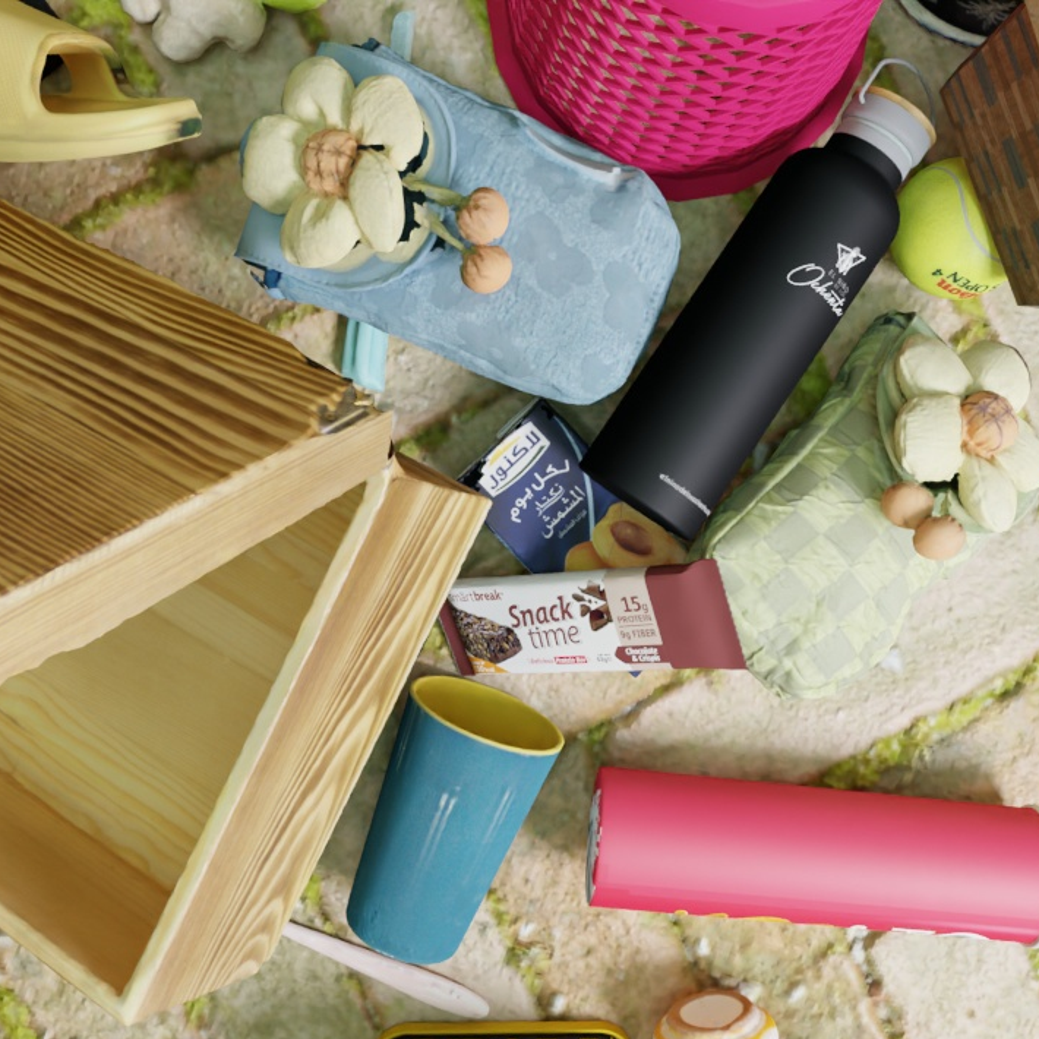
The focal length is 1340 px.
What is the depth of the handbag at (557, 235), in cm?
58.4
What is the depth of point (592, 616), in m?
0.616
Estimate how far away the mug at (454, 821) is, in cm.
64.7
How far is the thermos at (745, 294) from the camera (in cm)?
59.8
